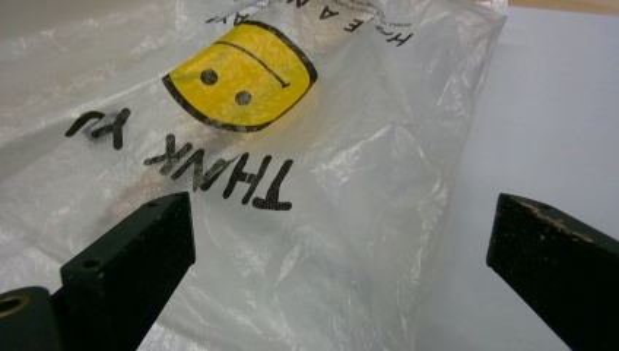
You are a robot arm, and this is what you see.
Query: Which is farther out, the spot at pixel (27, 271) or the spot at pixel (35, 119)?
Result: spot at pixel (35, 119)
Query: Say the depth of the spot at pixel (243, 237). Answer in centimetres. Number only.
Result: 16.6
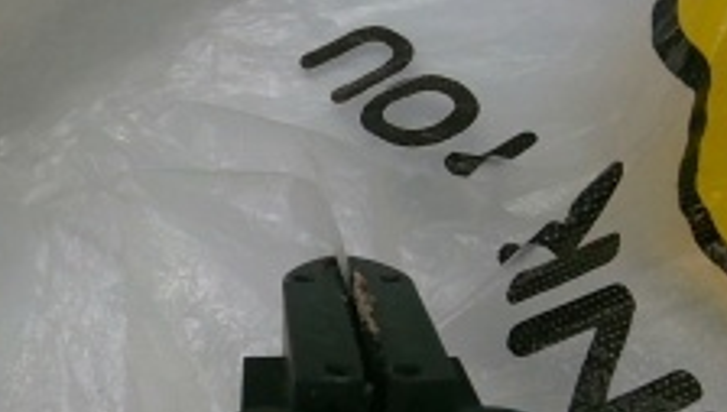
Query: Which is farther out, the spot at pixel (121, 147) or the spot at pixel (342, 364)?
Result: spot at pixel (121, 147)
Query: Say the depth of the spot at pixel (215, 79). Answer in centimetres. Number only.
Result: 19.8
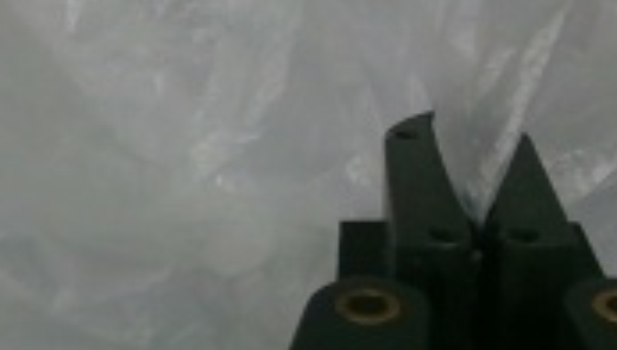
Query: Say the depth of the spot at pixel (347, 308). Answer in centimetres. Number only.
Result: 6.9
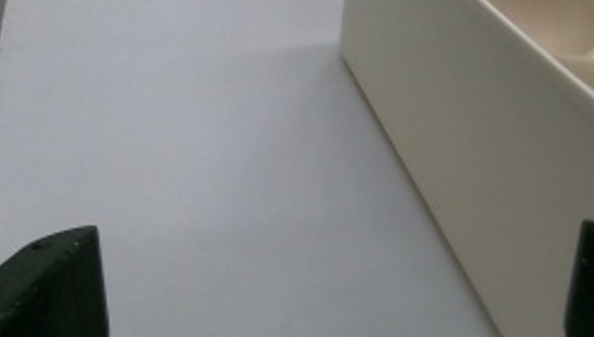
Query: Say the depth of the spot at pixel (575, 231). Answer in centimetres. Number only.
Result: 13.3
